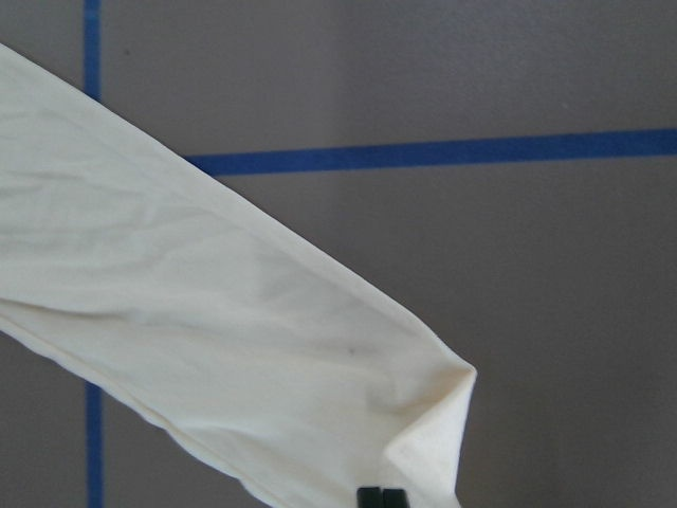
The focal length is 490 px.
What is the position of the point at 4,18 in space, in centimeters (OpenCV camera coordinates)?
(-17.9, -12.5, 25.9)

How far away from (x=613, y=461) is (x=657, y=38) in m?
0.163

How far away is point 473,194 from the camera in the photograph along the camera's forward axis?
0.659 feet

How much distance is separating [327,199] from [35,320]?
6.60 inches

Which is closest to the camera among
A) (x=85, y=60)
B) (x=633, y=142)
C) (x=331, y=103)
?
(x=633, y=142)

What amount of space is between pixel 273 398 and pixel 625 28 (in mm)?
207

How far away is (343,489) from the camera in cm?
20.6

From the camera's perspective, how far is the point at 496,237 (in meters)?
0.199

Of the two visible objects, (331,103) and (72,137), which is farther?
(72,137)

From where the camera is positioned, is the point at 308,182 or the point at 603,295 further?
the point at 308,182

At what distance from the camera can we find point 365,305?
0.687 ft

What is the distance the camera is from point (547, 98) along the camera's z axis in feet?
0.636

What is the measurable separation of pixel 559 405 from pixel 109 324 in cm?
20.8

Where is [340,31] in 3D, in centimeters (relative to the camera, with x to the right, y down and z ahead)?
(0.0, -9.7, 21.4)

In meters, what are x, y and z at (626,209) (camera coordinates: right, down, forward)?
(0.110, -0.017, 0.187)

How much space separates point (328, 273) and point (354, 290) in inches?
0.55

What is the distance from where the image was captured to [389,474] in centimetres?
19.1

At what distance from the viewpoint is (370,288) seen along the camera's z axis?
0.210 m

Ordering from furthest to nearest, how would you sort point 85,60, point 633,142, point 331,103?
1. point 85,60
2. point 331,103
3. point 633,142

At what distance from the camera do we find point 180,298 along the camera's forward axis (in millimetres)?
233

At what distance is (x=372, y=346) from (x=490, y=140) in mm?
98

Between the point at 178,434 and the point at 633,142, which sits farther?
the point at 178,434

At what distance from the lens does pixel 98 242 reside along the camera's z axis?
0.244 m
